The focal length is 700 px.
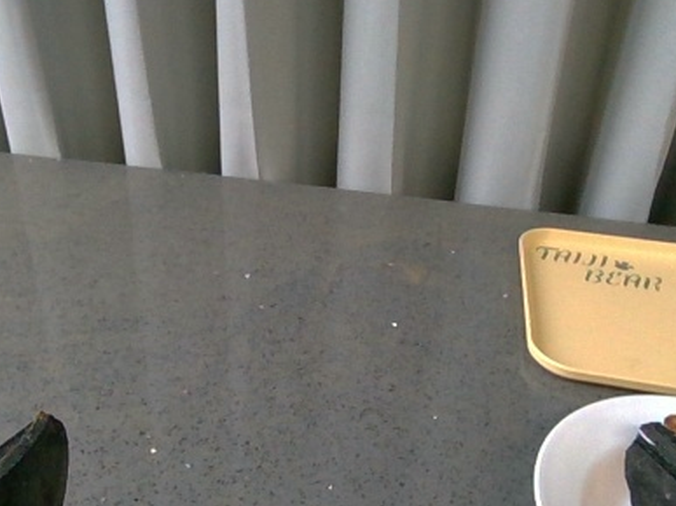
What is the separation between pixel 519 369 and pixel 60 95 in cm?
58.8

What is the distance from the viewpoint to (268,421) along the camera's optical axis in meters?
0.44

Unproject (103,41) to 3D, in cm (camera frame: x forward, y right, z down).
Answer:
(76.4, -25.9, -23.5)

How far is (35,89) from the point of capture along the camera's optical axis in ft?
2.51

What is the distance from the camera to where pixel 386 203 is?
0.76 m

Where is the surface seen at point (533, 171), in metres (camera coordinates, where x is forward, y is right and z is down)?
(0.720, 0.194, -0.080)

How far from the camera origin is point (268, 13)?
0.67 metres

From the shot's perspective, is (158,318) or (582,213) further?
(582,213)

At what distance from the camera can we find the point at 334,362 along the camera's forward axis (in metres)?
0.50

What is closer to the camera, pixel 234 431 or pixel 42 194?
pixel 234 431

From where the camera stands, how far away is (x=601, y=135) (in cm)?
71.4

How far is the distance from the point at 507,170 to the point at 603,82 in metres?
0.12

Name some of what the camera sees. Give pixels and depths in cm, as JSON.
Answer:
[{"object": "plate", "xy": [584, 501], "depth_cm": 38.0}]

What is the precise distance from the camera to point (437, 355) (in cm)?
51.6

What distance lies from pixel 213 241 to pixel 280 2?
23.4 centimetres

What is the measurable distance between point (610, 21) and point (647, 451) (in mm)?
653

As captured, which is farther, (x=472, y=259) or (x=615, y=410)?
(x=472, y=259)

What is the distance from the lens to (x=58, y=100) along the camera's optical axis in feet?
2.57
